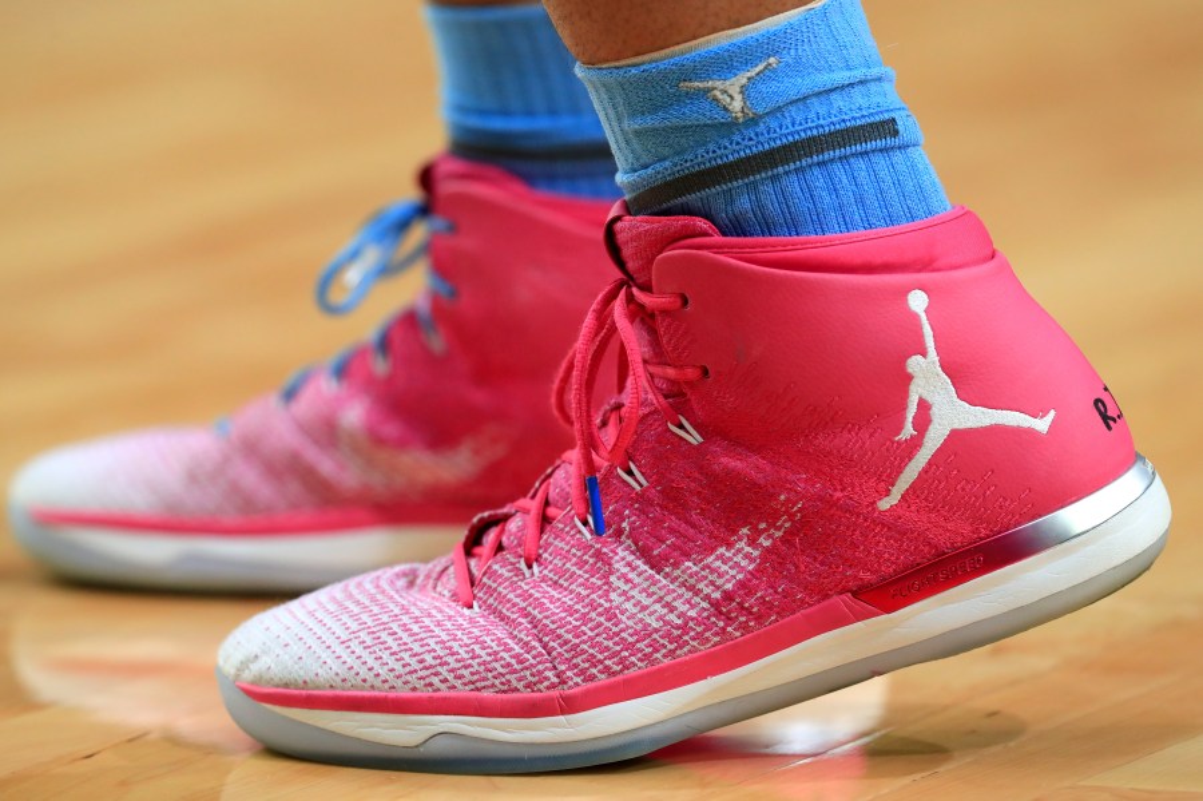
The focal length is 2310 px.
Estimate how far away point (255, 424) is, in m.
1.04
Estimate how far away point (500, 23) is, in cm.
95.9
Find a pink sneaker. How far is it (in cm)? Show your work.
Pixel: (734, 518)
Opposite edges: (246, 725), (1082, 364)
Size in pixels = sqrt((1082 - 246)^2 + (725 - 364)^2) = 911 px
Real size ≈ 28.9 cm
Distance = focal length * real size / size in pixels = 2310 * 28.9 / 911 = 73.3 cm
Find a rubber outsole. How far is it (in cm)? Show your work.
Pixel: (699, 717)
Opposite edges: (265, 744), (1160, 550)
Size in pixels = sqrt((1160 - 265)^2 + (744 - 550)^2) = 916 px
Real size ≈ 29.6 cm
Distance = focal length * real size / size in pixels = 2310 * 29.6 / 916 = 74.6 cm
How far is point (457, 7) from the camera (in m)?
0.98
